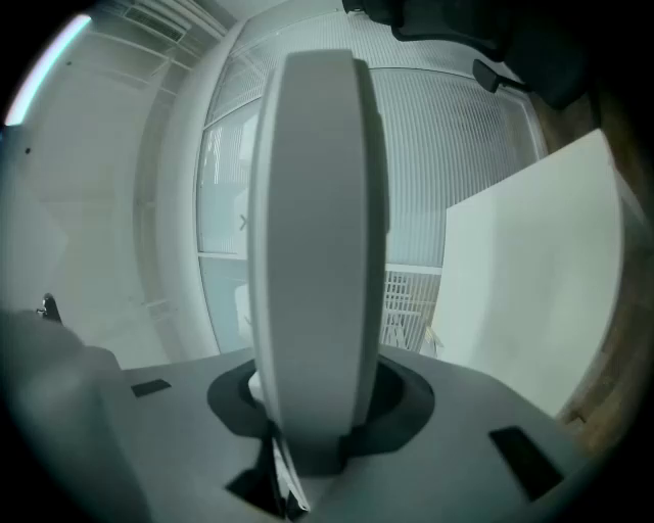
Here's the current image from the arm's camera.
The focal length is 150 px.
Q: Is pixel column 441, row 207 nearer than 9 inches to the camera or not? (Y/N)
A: N
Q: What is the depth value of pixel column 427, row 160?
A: 48.2 centimetres
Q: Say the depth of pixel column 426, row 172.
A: 49.0 centimetres
